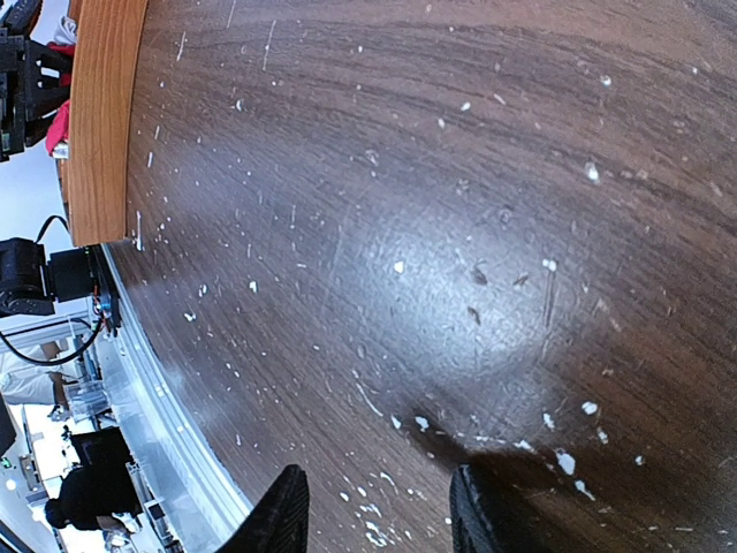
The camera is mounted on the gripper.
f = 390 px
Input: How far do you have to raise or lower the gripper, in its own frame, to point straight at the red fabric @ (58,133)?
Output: 0.100 m up.
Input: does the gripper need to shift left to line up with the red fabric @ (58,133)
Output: Yes.
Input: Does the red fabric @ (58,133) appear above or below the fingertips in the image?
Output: Above.
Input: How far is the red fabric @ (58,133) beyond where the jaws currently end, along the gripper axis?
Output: 0.192 m.
